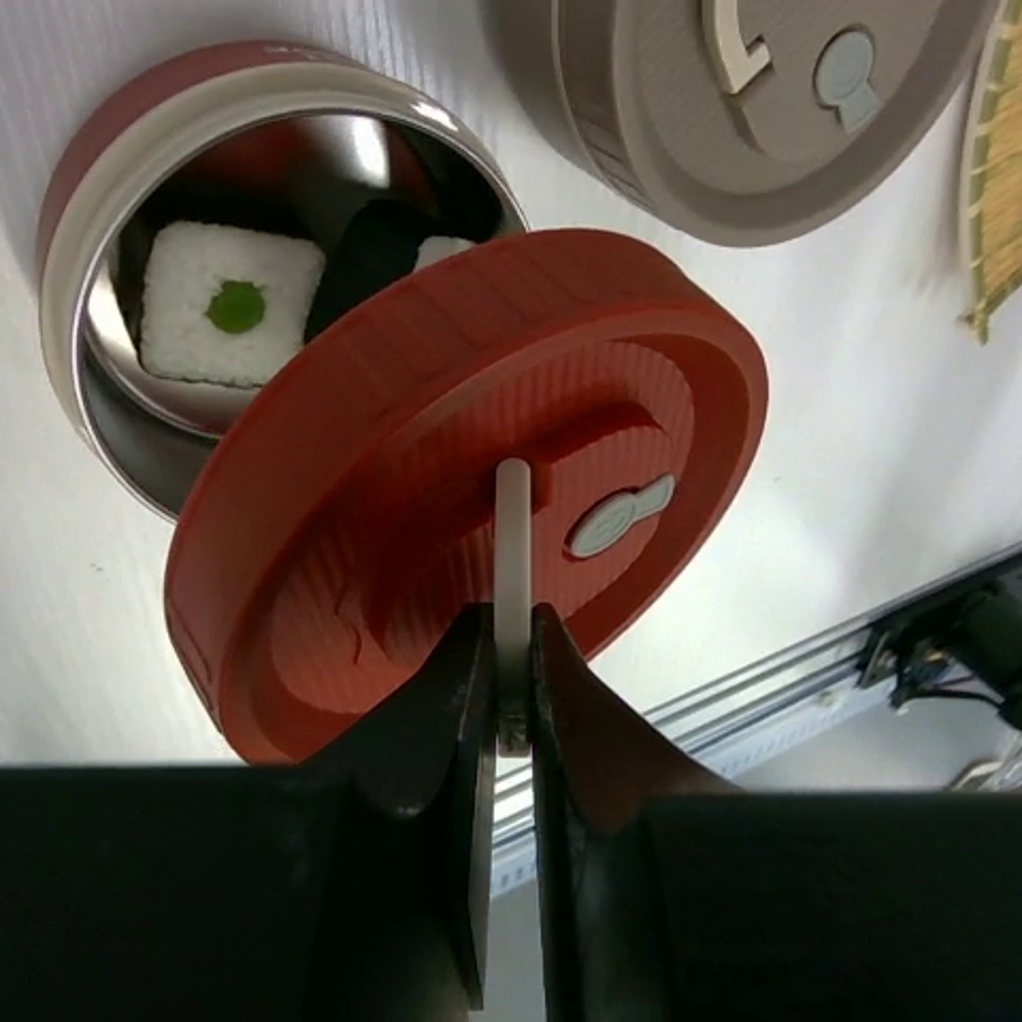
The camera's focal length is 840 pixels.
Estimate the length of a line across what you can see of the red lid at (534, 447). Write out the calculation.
Real span ≈ 10.1 cm
Edge pixels: (171, 630), (752, 339)
Span in pixels = √((752 - 171)² + (630 - 339)²) = 650 px
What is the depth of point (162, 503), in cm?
19.1
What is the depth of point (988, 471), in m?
0.522
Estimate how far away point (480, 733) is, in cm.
8.7
